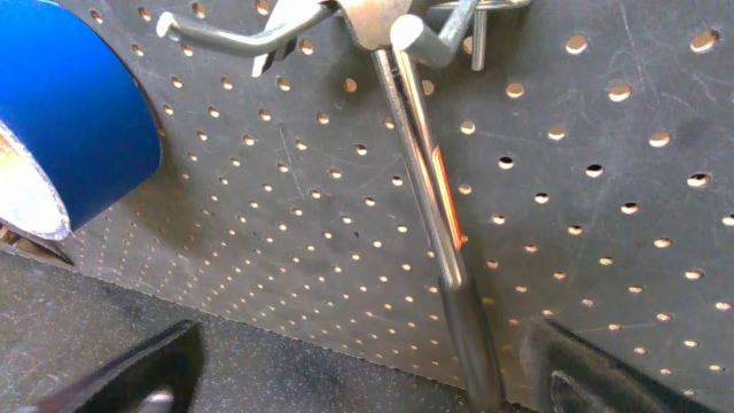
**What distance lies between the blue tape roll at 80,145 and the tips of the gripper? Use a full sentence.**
The distance separating the blue tape roll at 80,145 from the fingertips is 142 millimetres.

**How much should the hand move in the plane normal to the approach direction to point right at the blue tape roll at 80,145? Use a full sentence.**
Aligning the claw with the blue tape roll at 80,145 in gripper coordinates takes 120 millimetres to the left and 24 millimetres up.

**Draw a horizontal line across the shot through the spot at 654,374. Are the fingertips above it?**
Yes.

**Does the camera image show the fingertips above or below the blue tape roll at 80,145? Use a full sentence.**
The fingertips appear below the blue tape roll at 80,145 in the camera image.

